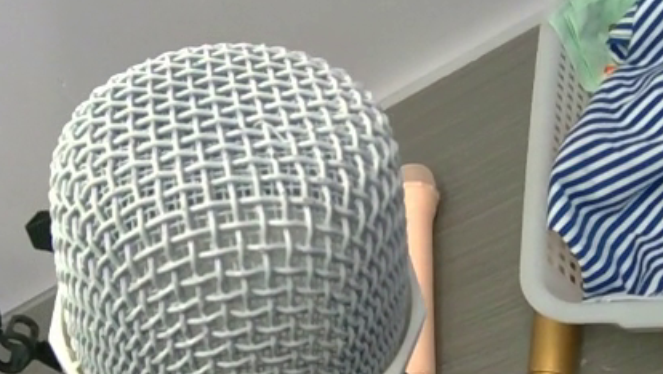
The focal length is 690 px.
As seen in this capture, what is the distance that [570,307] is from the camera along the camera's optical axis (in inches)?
17.37

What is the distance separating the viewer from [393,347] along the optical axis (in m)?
0.09

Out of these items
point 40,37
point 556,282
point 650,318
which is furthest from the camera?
point 40,37

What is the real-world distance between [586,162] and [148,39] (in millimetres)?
473

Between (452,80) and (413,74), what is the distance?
0.07 metres

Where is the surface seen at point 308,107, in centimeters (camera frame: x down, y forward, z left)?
(-0.9, 8.4, 0.3)

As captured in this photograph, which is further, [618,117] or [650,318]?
[618,117]

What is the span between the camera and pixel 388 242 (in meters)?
0.09

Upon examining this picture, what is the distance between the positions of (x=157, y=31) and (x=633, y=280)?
526 mm

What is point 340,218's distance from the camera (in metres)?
0.08

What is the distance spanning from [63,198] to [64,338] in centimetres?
2.1

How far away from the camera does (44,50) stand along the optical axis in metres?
0.75

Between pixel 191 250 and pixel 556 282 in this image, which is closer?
pixel 191 250

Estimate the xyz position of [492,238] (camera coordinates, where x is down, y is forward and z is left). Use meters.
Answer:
(0.047, 0.627, -0.140)

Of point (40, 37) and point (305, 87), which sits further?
point (40, 37)

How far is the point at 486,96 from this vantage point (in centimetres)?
73.0

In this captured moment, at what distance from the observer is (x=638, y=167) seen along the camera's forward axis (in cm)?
50.7

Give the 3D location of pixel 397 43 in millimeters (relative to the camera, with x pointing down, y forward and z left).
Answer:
(-157, 805, -71)

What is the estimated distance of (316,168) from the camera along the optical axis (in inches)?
3.11

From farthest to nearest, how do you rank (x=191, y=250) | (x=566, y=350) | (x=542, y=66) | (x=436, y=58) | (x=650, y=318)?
(x=436, y=58), (x=542, y=66), (x=566, y=350), (x=650, y=318), (x=191, y=250)

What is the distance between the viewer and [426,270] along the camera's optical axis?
619mm

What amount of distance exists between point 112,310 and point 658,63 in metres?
0.58

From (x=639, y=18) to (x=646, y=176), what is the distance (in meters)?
0.14
